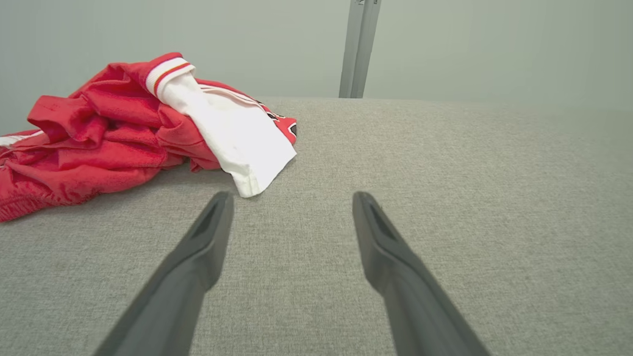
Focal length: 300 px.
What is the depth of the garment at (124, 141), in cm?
25.4
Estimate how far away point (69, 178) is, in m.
0.22
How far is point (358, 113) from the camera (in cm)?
40.3
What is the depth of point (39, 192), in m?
0.22
